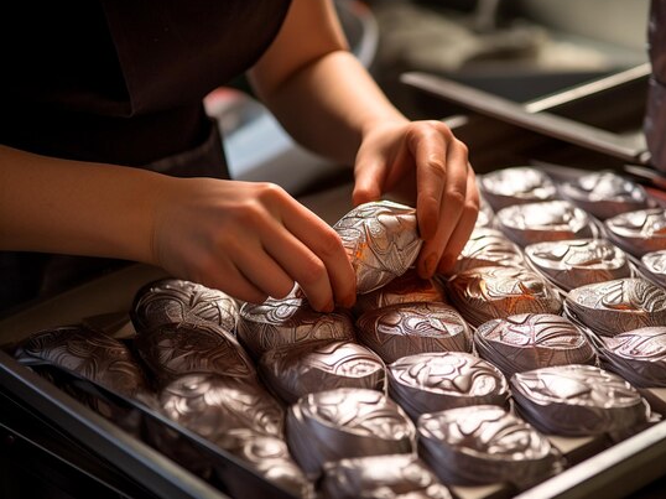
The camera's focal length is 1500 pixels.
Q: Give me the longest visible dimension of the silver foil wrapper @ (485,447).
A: 85 millimetres
